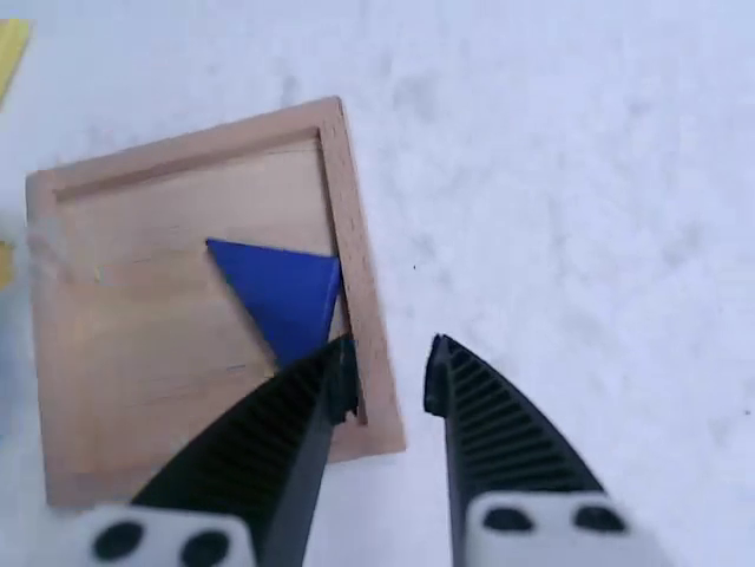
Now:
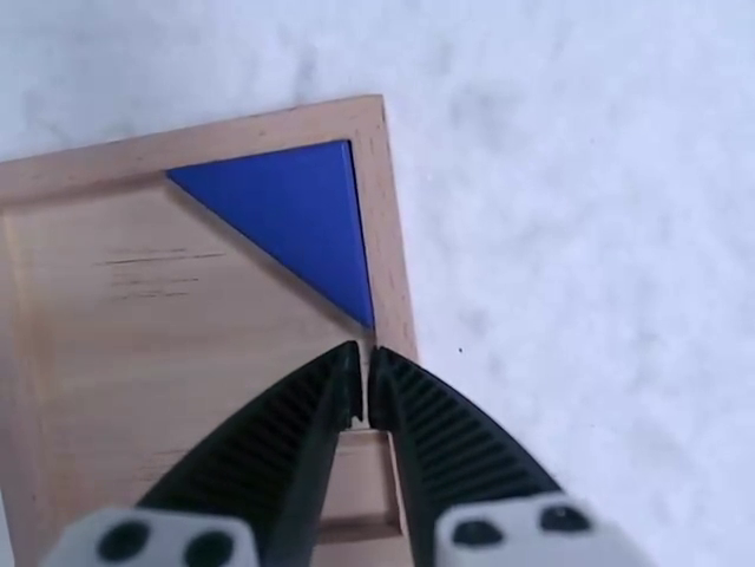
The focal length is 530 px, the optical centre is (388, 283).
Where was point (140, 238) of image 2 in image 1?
[169, 209]
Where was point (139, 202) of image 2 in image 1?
[170, 184]
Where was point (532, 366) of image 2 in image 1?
[471, 276]
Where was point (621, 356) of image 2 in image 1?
[539, 260]
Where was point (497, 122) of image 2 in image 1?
[426, 103]
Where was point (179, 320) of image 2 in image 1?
[197, 267]
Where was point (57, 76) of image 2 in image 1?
[115, 107]
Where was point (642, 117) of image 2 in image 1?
[529, 88]
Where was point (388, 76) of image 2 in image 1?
[346, 82]
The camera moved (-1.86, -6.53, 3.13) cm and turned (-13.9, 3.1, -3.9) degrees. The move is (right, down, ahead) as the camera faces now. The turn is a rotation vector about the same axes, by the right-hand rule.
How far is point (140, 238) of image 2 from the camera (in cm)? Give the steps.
Match in image 1: (169, 209)
Lens distortion: small
Without the rotation = (169, 209) rotated by (13.9, -3.1, 3.9) degrees = (128, 49)
Parallax in y = 49 − 238 = -189 px
Pixels from centre = 49 − 283 = -234 px
Depth = (focal length × move down − pixels from centre × move ahead) / parallax = (530 × (-6.53) − (-234) × 3.13) / (-189) = (-3460.9 − (-732.42)) / (-189) = -2728.48 / (-189) = 14.4 cm
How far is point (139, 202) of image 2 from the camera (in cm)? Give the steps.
Match in image 1: (170, 184)
Lens distortion: small
Without the rotation = (170, 184) rotated by (13.9, -3.1, 3.9) degrees = (128, 19)
Parallax in y = 19 − 202 = -183 px
Pixels from centre = 19 − 283 = -264 px
Depth = (focal length × move down − pixels from centre × move ahead) / parallax = (530 × (-6.53) − (-264) × 3.13) / (-183) = (-3460.9 − (-826.32)) / (-183) = -2634.58 / (-183) = 14.4 cm
